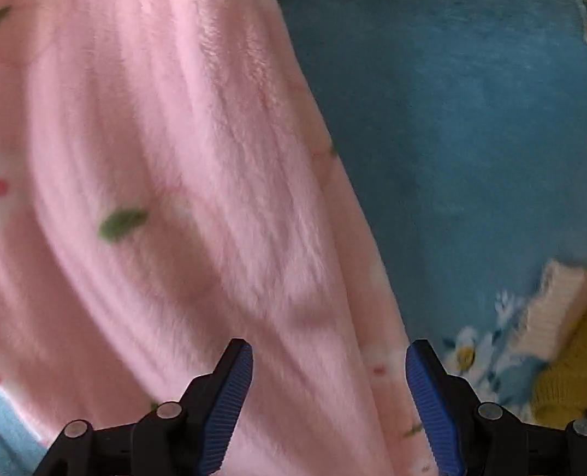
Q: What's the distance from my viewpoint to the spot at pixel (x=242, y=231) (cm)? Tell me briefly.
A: That's 12.3 cm.
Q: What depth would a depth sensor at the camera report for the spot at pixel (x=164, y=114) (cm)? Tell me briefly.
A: Depth: 11.5 cm.
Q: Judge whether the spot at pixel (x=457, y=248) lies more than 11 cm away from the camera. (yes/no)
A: yes
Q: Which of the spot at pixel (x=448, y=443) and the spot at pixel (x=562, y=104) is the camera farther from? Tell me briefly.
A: The spot at pixel (x=562, y=104) is more distant.
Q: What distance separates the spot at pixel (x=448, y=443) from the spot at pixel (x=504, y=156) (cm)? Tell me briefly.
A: roughly 15.8 cm
